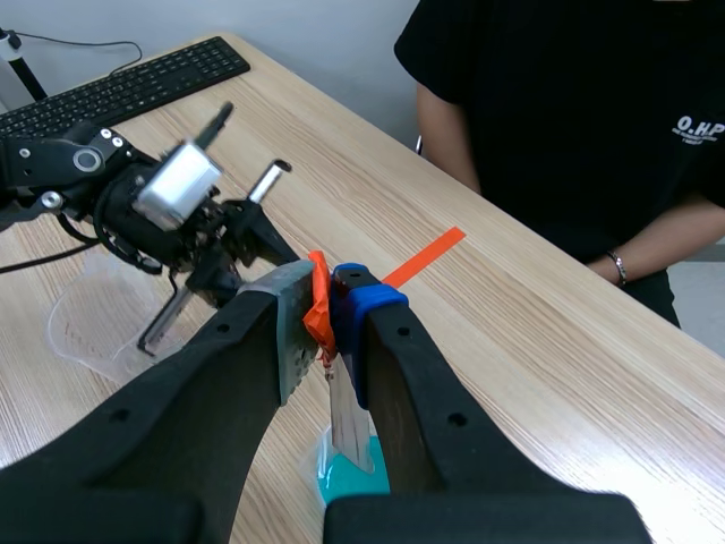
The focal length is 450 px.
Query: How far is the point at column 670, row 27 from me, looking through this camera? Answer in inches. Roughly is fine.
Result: 18
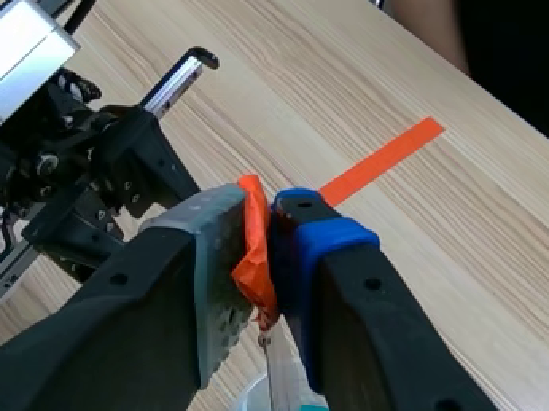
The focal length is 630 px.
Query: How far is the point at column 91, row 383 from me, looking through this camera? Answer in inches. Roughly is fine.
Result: 3
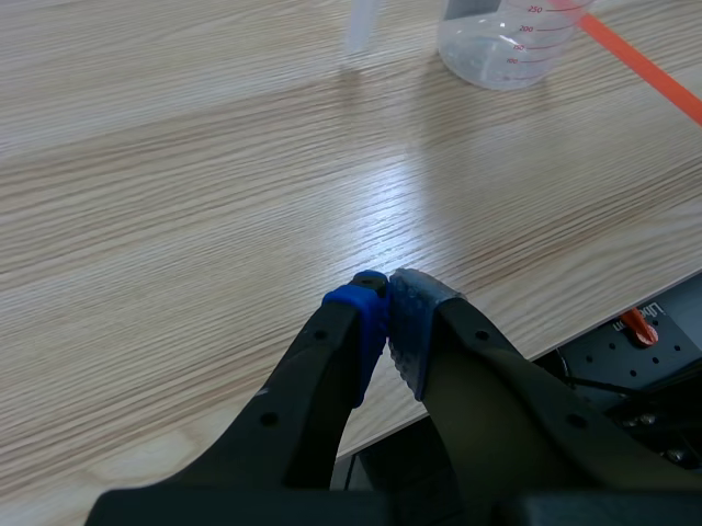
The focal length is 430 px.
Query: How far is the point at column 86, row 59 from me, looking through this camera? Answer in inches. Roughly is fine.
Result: 10
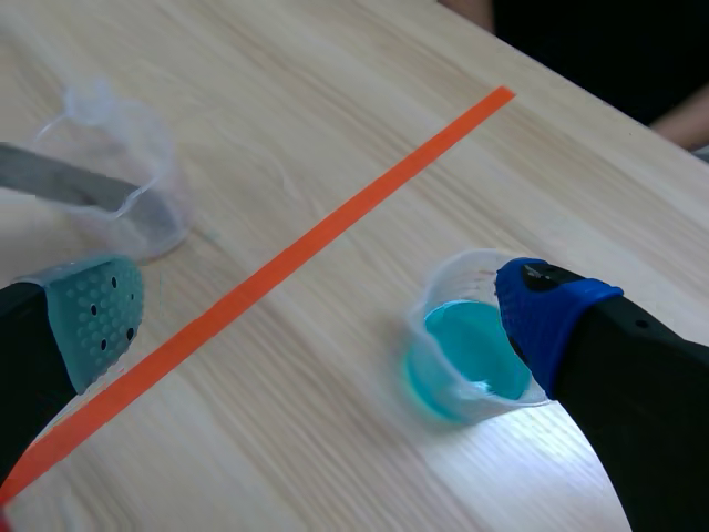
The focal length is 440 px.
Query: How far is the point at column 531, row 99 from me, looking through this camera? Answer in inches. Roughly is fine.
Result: 18
